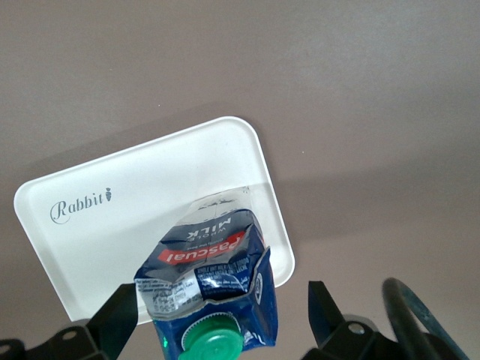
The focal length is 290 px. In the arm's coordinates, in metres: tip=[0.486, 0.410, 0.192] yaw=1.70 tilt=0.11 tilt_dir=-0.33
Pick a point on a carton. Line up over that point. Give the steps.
Carton: at (206, 278)
Spot straight below the gripper: (222, 286)
Offset right in the image ≈ -0.008 m
Offset up in the image ≈ 0.012 m
Image right, in the arm's axes = (cos(yaw), sin(yaw)) = (cos(1.70), sin(1.70)) = (-0.129, 0.992)
Image up, in the arm's axes = (-sin(yaw), cos(yaw)) = (-0.992, -0.129)
Move = offset right × image right + offset up × image up = -0.008 × (-0.129, 0.992) + 0.012 × (-0.992, -0.129) = (-0.011, -0.009) m
Goal = tip + move = (0.486, 0.410) + (-0.011, -0.009) = (0.475, 0.401) m
Length of the move = √((-0.011)² + (-0.009)²) = 0.014 m
Lined up to begin with (within 0.02 m)? 0.014 < 0.02, so yes
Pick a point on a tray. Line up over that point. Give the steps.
Tray: at (112, 217)
Spot straight below the gripper: (222, 286)
Offset right in the image ≈ -0.154 m
Offset up in the image ≈ -0.024 m, ignoring height (the point only appears above the landing spot because of the viewpoint)
Image right, in the arm's axes = (cos(yaw), sin(yaw)) = (cos(1.70), sin(1.70)) = (-0.129, 0.992)
Image up, in the arm's axes = (-sin(yaw), cos(yaw)) = (-0.992, -0.129)
Move = offset right × image right + offset up × image up = -0.154 × (-0.129, 0.992) + (-0.024) × (-0.992, -0.129) = (0.044, -0.150) m
Goal = tip + move = (0.486, 0.410) + (0.044, -0.150) = (0.530, 0.260) m
Length of the move = √(0.044² + (-0.150)²) = 0.156 m
Lined up to begin with (within 0.02 m)? 0.156 ≥ 0.02, so no
